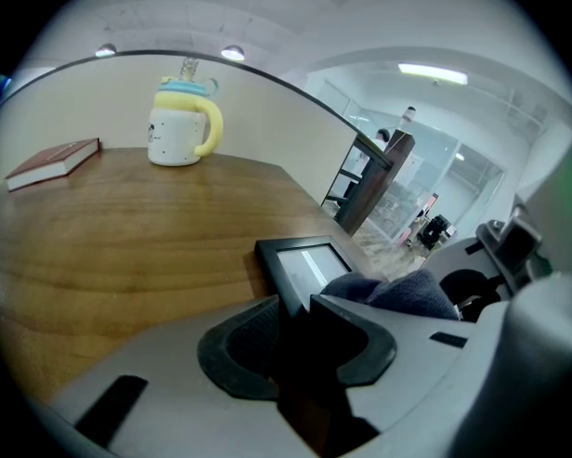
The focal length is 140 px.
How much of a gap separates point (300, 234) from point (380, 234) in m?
2.94

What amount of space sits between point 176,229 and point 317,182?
57.2 centimetres

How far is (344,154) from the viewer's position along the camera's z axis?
54.7 centimetres

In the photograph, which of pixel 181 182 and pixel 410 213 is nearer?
pixel 181 182

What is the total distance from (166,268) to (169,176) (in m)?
0.19

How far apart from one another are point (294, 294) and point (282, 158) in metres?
0.47

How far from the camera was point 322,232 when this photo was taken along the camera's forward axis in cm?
22.8

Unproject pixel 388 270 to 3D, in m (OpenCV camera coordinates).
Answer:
(1.367, 0.563, 1.557)

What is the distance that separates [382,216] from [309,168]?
2758mm

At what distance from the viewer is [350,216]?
3.538 ft

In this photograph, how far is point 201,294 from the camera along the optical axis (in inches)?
3.73

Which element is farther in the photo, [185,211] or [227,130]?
[227,130]

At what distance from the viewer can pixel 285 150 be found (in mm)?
447

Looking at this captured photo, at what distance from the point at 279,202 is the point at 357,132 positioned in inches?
21.55

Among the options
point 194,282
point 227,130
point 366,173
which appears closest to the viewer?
point 194,282

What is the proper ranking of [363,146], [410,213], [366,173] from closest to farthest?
[363,146] < [366,173] < [410,213]

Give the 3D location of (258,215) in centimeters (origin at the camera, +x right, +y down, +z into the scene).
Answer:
(-4.0, -1.9, 20.1)

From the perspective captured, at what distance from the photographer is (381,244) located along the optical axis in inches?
82.34

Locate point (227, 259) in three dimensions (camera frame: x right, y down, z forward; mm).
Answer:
(-56, 30, 128)

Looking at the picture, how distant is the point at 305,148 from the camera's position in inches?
18.43

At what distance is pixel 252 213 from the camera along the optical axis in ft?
0.66

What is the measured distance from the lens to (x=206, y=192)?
0.20m

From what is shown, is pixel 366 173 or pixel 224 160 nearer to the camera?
pixel 224 160
